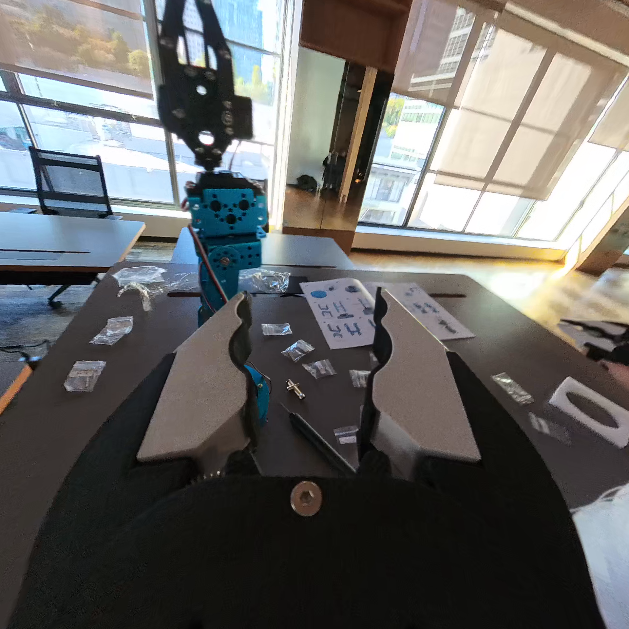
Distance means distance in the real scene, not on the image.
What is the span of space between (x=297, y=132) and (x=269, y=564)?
3.18 m

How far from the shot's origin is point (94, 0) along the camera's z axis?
2.22m

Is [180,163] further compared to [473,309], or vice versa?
[180,163]

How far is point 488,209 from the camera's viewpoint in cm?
453.9

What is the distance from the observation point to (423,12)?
274.2cm

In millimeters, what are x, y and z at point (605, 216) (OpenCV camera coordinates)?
(5140, -1731, 4655)

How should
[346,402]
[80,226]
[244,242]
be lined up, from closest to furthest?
[244,242]
[346,402]
[80,226]

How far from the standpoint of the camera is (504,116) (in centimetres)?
364.8

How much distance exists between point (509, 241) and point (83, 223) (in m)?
6.09

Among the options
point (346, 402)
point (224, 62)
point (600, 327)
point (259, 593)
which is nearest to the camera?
point (259, 593)

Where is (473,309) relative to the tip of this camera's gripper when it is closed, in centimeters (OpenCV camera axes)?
(50.2, -0.2, 67.7)

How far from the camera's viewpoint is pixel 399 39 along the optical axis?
2434 millimetres

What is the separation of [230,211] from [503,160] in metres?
5.36

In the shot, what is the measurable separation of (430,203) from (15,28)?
482.9 cm

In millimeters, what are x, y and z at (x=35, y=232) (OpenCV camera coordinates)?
(-1639, -484, 1551)

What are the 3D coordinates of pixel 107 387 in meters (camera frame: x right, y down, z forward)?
(-0.323, 0.114, 0.412)

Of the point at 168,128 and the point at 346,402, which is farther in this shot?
the point at 346,402

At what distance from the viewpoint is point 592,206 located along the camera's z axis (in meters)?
4.82

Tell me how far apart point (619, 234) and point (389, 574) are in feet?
23.98

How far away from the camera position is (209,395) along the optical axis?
0.08 metres

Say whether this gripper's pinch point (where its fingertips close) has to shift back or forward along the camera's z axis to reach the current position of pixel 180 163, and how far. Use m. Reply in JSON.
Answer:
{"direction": "forward", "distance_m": 2.903}

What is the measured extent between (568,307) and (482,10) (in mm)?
3666

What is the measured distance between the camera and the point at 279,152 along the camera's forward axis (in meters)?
3.08

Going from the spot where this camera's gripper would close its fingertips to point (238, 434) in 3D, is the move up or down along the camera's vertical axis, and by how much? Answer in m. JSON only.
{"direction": "down", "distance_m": 0.047}

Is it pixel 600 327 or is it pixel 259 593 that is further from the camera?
pixel 600 327

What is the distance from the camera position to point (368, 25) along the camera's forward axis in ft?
8.10

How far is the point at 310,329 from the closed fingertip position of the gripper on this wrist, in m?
0.46
